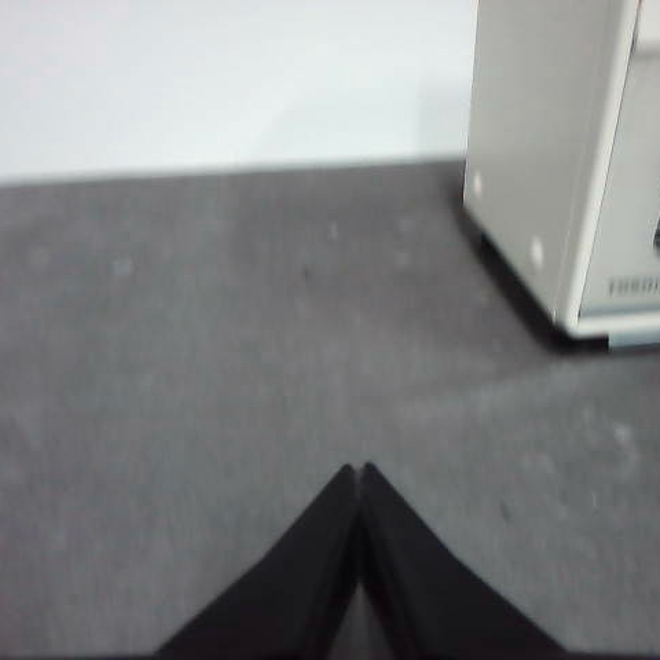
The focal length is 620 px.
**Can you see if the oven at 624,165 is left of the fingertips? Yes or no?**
No

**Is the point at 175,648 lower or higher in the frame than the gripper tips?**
Lower

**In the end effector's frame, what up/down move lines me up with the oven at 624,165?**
4.1 centimeters up

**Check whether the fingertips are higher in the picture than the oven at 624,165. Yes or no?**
No

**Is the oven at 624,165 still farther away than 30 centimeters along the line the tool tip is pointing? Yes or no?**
No

